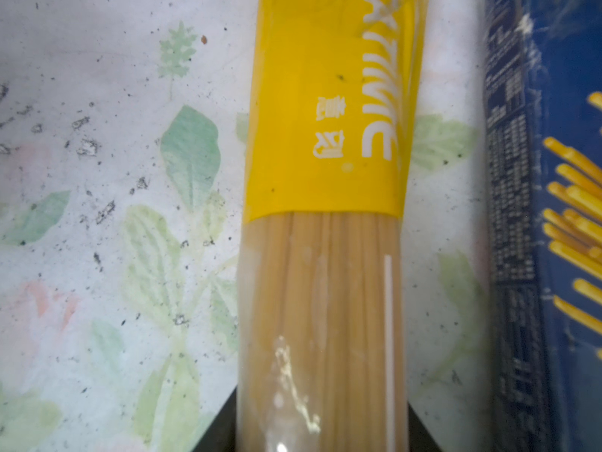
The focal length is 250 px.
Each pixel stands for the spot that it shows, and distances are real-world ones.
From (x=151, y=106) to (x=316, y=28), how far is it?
0.325 ft

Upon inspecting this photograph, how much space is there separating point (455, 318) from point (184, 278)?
0.392 feet

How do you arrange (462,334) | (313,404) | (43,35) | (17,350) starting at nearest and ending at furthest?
(313,404)
(462,334)
(17,350)
(43,35)

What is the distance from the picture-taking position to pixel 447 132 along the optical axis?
122 millimetres

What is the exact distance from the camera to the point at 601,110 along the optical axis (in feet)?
0.253

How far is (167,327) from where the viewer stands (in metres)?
0.114

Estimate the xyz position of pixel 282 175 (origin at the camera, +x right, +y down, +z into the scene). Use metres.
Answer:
(-0.006, -0.014, 0.081)

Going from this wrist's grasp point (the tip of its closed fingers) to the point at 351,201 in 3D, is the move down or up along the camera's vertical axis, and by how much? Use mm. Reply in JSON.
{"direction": "up", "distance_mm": 61}

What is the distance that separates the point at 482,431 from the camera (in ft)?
0.291

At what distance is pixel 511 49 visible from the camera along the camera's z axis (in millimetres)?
99

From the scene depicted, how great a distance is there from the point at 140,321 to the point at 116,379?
24 millimetres

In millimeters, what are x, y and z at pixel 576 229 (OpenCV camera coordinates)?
(85, 1, 73)

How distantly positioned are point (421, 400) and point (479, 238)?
6.8 cm

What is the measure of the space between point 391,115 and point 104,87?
157 millimetres

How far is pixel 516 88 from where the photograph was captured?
94 millimetres

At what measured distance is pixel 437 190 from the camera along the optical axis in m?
0.115

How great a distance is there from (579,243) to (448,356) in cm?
5.7

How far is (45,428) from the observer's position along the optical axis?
109 millimetres

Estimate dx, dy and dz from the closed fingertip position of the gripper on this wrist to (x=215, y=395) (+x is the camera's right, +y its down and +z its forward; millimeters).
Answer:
(-40, 11, 13)

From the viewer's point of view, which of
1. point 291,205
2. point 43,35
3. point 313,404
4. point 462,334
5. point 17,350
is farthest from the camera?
point 43,35

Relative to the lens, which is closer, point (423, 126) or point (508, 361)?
point (508, 361)

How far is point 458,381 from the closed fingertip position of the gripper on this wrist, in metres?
0.058

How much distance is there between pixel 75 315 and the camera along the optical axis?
12.0cm

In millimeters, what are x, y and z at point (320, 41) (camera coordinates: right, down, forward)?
(7, -60, 92)

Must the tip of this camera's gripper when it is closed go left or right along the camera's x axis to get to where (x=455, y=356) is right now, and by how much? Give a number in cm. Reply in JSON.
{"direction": "right", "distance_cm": 5.8}

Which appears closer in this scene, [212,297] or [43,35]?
[212,297]
